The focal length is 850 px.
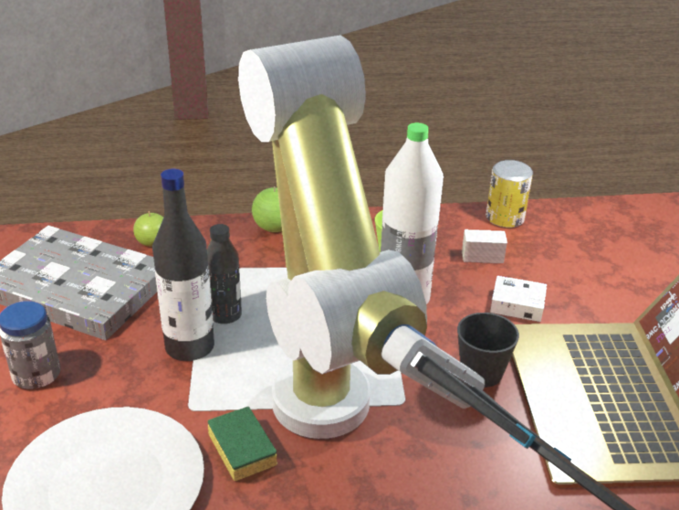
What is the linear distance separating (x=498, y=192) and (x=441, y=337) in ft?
1.194

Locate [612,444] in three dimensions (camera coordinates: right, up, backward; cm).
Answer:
(37.1, -25.7, -114.6)

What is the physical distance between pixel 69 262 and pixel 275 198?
371 mm

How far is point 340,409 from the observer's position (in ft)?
3.790

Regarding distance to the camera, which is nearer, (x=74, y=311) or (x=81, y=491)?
(x=81, y=491)

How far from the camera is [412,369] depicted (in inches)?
30.47

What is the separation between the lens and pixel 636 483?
109.8 cm

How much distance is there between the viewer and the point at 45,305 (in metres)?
1.335

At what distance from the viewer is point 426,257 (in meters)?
1.341

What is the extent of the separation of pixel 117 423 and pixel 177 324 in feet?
0.545

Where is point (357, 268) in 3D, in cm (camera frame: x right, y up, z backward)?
(1.9, -1.4, -88.8)

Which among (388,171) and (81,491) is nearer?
(81,491)

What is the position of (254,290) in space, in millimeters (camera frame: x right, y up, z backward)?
(-144, -59, -1429)

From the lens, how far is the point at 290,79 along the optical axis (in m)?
0.936

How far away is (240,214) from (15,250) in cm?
40.9

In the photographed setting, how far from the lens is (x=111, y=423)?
1160mm

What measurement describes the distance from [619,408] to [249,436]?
0.525 meters

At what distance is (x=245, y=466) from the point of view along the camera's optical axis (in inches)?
42.95

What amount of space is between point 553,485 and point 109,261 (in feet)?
2.619

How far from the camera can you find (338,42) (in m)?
0.978

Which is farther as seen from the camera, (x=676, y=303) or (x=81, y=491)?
(x=676, y=303)
